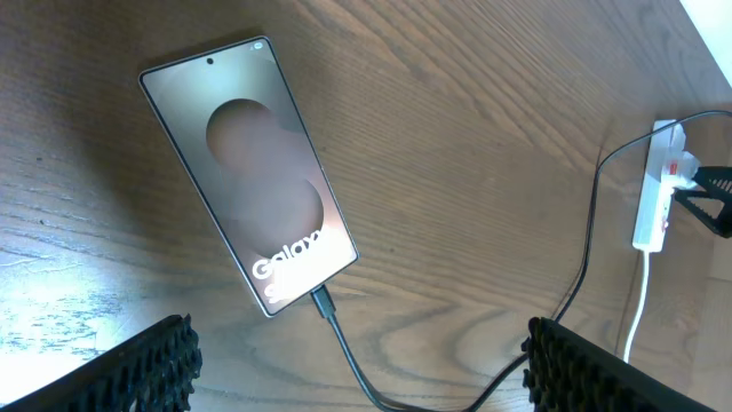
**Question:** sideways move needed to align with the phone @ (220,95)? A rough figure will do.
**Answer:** 9 centimeters to the left.

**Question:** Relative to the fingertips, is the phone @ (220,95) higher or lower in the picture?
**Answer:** Higher.

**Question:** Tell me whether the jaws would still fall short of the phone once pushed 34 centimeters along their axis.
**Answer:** No.

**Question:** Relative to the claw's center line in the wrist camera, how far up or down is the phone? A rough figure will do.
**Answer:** 4 centimeters up.

